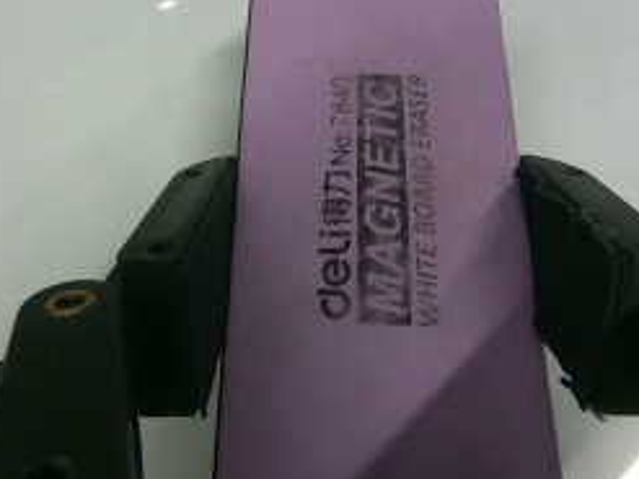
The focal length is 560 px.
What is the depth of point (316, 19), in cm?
9.9
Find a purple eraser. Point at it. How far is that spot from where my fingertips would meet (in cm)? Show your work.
Where the fingertips would meet: at (374, 213), depth: about 11.2 cm
Purple eraser: at (386, 389), depth: about 7.6 cm
Ahead = object depth - fingertip depth = 7.6 - 11.2 = -3.6 cm
Right of the fingertips: about -0.2 cm
Down from the fingertips: about 2.2 cm
Distance = sqrt(ahead^2 + right^2 + down^2) = sqrt((-3.6)^2 + (-0.2)^2 + 2.2^2) = 4.2 cm
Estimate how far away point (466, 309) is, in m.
0.08
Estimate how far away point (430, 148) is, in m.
0.09
